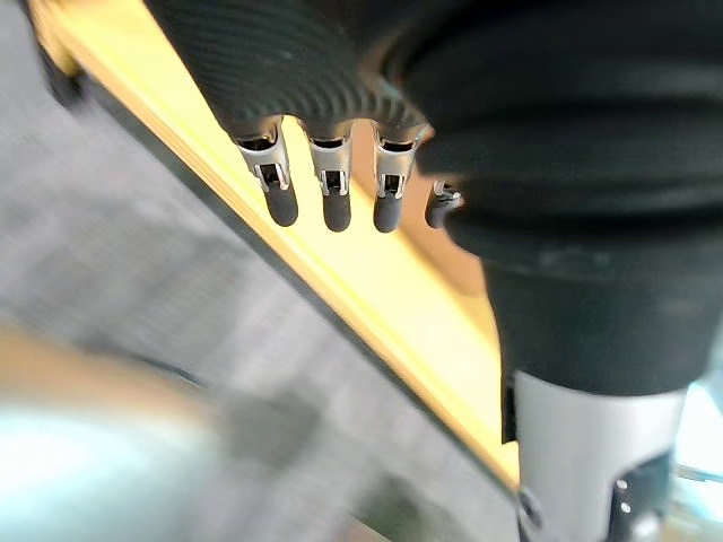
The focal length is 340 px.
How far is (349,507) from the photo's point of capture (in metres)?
0.622

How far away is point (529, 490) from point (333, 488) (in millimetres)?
644

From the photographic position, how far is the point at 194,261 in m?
0.514

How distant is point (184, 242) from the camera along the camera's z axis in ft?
1.670

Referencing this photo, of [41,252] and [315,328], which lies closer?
[41,252]

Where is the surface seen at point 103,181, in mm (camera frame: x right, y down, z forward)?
(-361, -138, 460)

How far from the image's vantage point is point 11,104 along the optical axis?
16.20 inches

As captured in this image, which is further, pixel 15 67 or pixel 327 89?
pixel 15 67

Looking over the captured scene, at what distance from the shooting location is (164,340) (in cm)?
47.9

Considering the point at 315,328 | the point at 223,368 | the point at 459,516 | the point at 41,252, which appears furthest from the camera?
the point at 459,516

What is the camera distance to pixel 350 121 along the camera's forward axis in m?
0.100

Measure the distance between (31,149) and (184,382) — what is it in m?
0.352

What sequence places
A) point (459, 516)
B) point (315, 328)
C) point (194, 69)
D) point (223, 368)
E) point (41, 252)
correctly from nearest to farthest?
1. point (194, 69)
2. point (41, 252)
3. point (223, 368)
4. point (315, 328)
5. point (459, 516)

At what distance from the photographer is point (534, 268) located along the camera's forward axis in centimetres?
5.3

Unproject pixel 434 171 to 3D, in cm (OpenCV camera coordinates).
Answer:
(1.3, -2.2, 6.8)

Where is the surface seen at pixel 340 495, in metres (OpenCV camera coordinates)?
(-0.055, 0.381, 0.615)

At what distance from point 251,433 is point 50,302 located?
0.317 meters

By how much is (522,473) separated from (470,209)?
0.051 meters

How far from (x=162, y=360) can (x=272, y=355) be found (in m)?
0.158

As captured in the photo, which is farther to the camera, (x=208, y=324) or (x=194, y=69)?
(x=208, y=324)

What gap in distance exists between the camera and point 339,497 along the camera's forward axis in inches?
24.15

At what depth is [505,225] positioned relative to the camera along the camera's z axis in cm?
5.7

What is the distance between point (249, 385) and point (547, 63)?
0.573m
